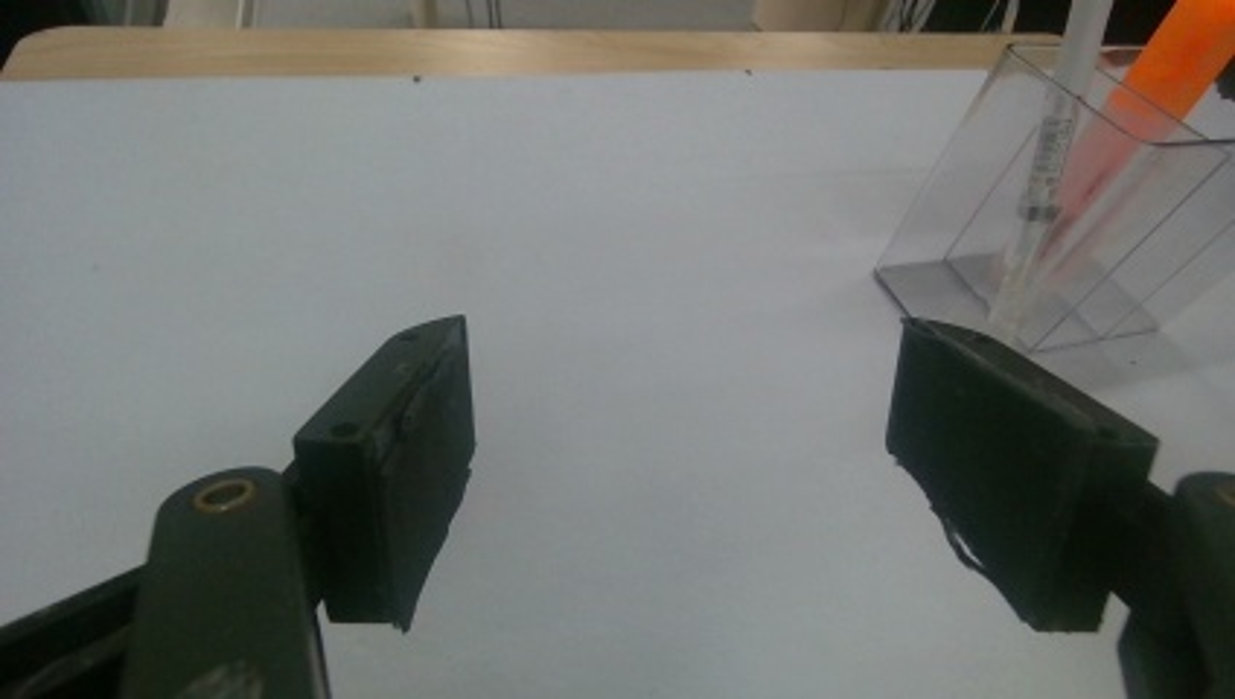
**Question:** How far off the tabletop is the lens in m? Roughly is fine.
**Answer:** 0.17

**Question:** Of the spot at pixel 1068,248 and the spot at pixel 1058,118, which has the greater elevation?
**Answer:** spot at pixel 1058,118

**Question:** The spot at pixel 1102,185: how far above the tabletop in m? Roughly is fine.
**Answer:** 0.08

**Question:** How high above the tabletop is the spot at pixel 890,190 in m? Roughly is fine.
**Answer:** 0.00

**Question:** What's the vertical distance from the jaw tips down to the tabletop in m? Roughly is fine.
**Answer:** 0.09

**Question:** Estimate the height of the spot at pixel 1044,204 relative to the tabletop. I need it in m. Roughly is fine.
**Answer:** 0.06

